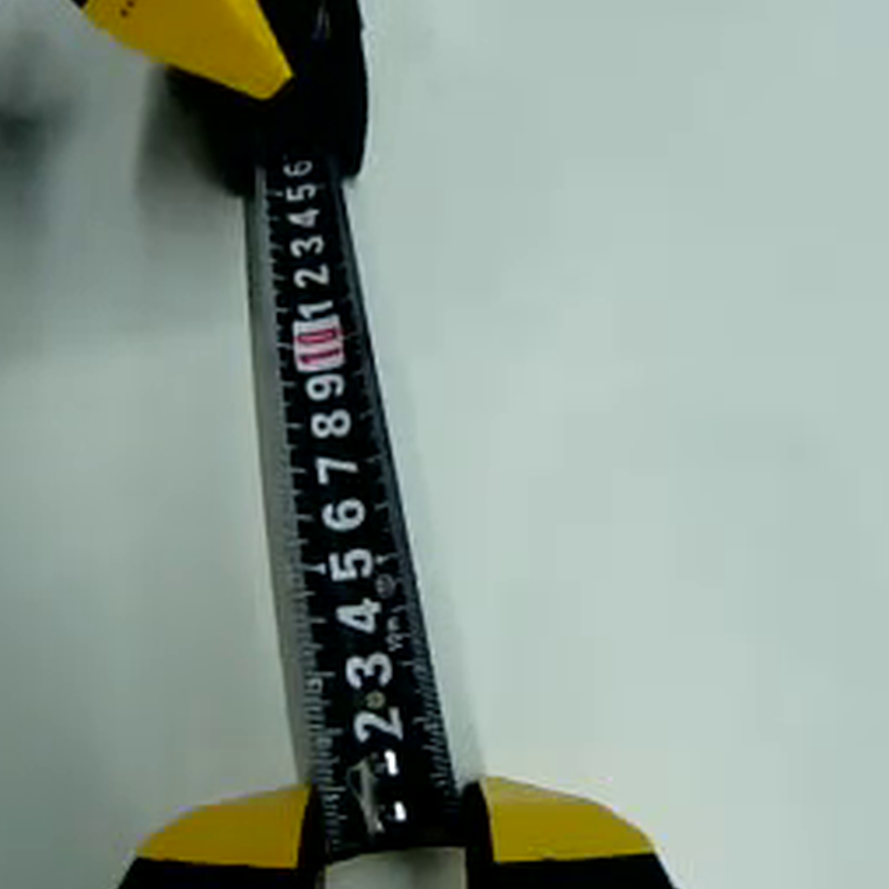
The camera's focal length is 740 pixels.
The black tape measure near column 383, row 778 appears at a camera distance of 115 millimeters.
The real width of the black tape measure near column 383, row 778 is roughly 24 millimeters.
